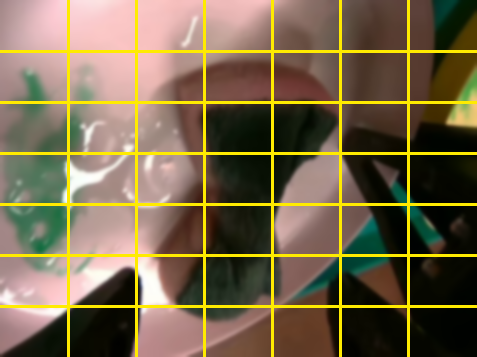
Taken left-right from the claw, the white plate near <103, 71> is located 3.6 cm to the left.
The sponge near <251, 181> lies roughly 3.0 cm from the fingertips.
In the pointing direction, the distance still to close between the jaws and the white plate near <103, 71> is 2.8 cm.
